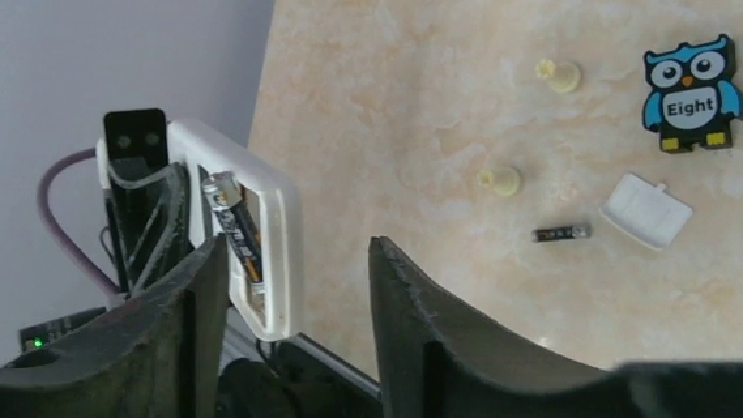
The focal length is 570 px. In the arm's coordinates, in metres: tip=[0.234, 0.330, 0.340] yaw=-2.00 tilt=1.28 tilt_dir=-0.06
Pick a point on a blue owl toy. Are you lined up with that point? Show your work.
Blue owl toy: pixel (695, 99)
Going straight down, the gripper lands at: (698, 280)
Offset right in the picture ≈ 0.020 m
Offset up in the picture ≈ 0.110 m
Picture right, in the arm's axes = (cos(yaw), sin(yaw)) = (cos(-2.00), sin(-2.00)) = (-0.416, -0.909)
Picture up, in the arm's axes = (-sin(yaw), cos(yaw)) = (0.909, -0.416)
Move = offset right · picture right + offset up · picture up = 0.020 · (-0.416, -0.909) + 0.110 · (0.909, -0.416) = (0.092, -0.064) m
New position = tip + move = (0.234, 0.330) + (0.092, -0.064) = (0.326, 0.266) m
Length of the move = √(0.092² + (-0.064)²) = 0.112 m
Lined up (within 0.02 m)? 0.112 ≥ 0.02, so no
